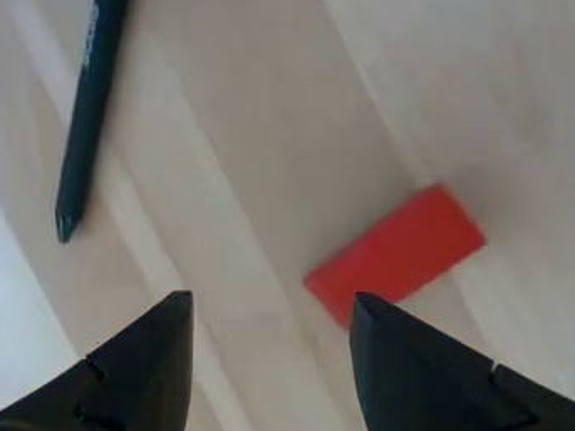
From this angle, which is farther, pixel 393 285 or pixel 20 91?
pixel 20 91

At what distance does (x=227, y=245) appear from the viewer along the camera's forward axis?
171 mm

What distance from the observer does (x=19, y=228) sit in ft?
0.645

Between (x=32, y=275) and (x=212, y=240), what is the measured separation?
8.1cm

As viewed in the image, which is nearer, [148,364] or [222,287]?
[148,364]

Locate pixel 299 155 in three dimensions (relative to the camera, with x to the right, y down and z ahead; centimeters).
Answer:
(0.3, -1.7, 15.6)

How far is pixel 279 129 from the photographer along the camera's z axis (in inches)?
6.16

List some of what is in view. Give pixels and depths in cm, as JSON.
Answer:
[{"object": "thin black pen", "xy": [94, 83], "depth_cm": 16.5}]

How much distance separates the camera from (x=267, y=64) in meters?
0.153

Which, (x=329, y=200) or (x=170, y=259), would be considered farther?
(x=170, y=259)

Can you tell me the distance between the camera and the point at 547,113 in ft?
0.445

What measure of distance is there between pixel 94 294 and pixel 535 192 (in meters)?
0.146

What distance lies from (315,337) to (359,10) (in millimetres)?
95

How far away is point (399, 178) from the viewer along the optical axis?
15.0 centimetres

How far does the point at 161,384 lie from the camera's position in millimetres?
70

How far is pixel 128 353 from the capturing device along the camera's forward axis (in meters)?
0.072

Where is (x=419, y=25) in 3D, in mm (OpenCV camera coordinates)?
(32, -47, 139)

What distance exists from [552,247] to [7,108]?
17.6 cm
